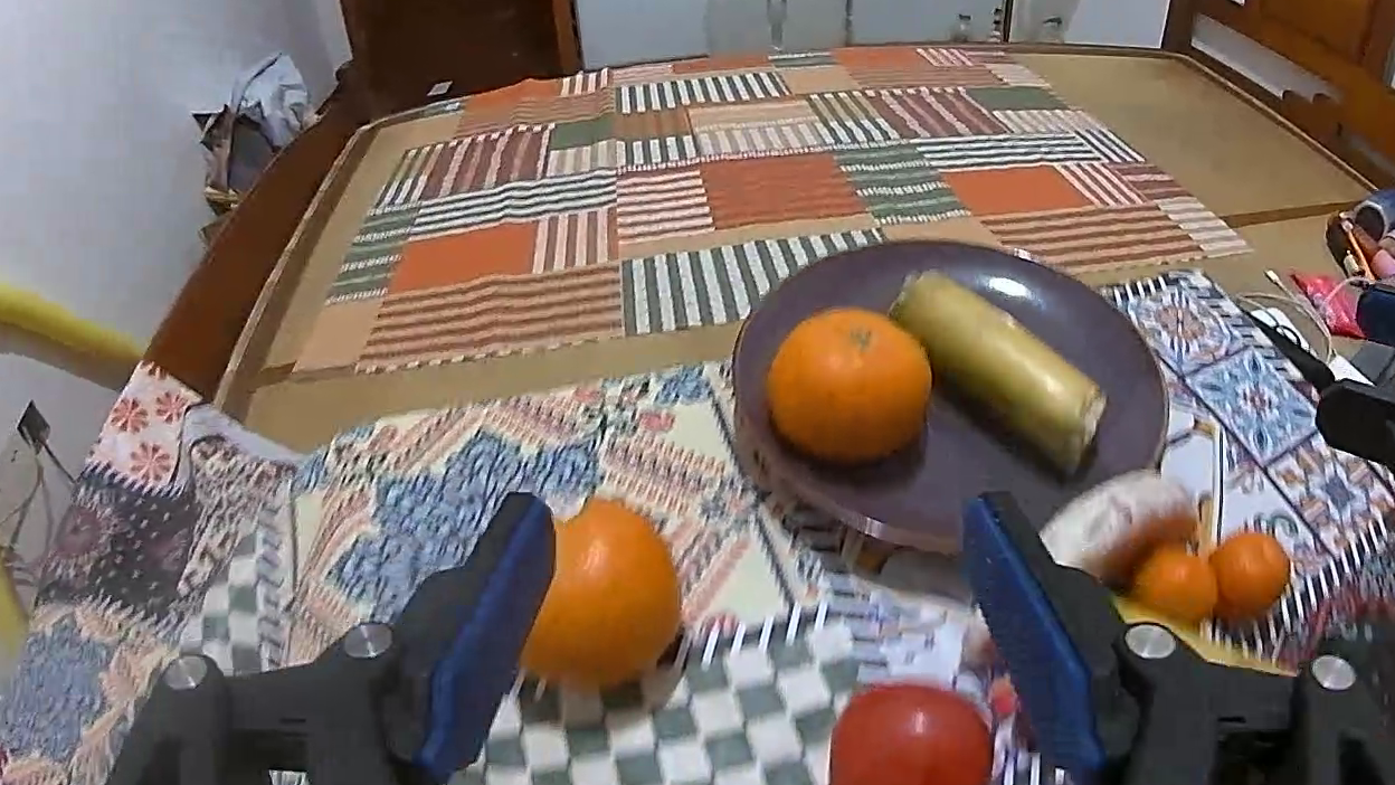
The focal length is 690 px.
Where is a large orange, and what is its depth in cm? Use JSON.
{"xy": [850, 382], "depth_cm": 25.2}
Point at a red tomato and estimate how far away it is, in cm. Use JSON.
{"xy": [912, 750], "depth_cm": 15.1}
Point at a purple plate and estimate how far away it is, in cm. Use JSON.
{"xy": [905, 499], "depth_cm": 25.7}
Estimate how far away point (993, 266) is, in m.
0.359
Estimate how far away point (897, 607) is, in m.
0.233
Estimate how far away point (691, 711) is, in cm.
20.3
